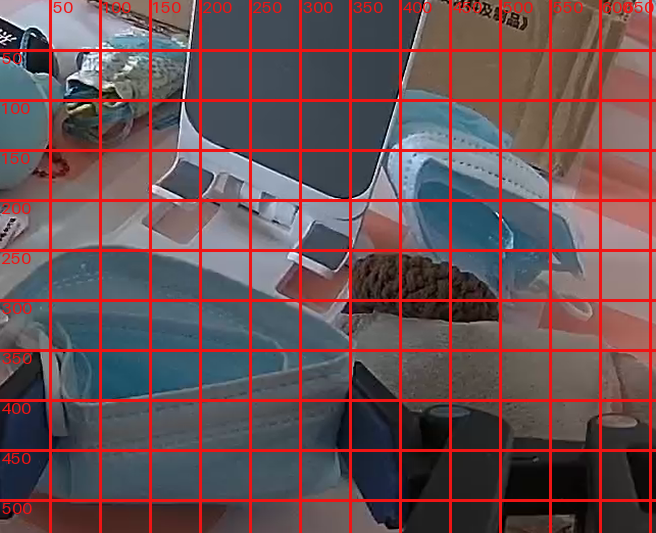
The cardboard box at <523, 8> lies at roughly 10.8 inches from the camera.
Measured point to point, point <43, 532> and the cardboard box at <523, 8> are 9.5 inches apart.
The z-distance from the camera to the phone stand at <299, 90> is 8.2 inches.
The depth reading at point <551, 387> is 8.0 inches.
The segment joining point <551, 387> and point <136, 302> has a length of 4.8 inches.
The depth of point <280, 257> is 9.6 inches.
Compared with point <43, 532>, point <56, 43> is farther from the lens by 6.6 inches.
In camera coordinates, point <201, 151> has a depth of 9.4 inches.
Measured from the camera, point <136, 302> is 5.5 inches away.
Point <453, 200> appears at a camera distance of 8.4 inches.
